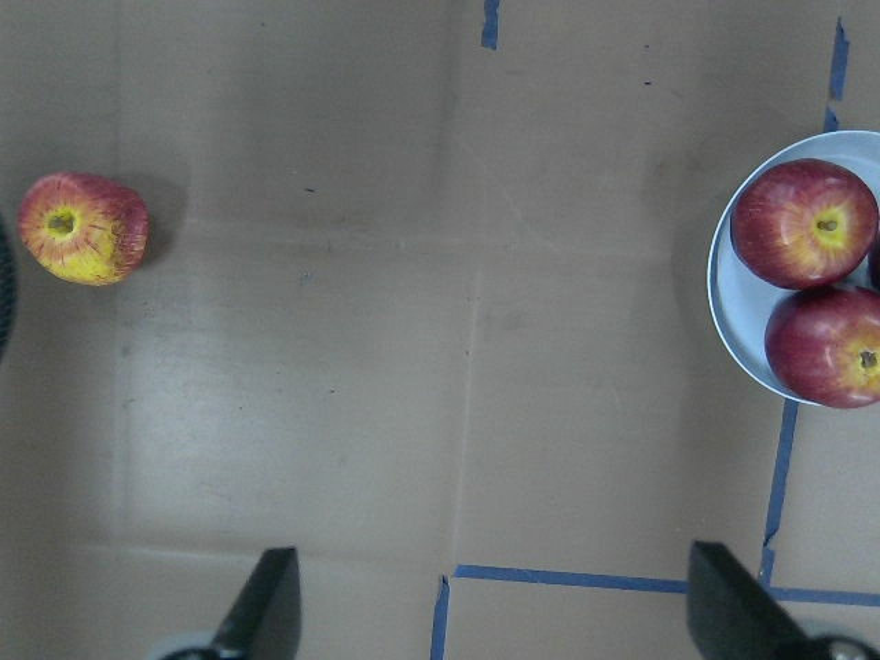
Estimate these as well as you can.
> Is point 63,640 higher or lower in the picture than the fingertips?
lower
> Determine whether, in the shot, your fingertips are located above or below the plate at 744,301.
below
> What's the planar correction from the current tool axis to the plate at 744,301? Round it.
right 8 inches, up 2 inches
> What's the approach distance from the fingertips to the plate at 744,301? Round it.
11 inches
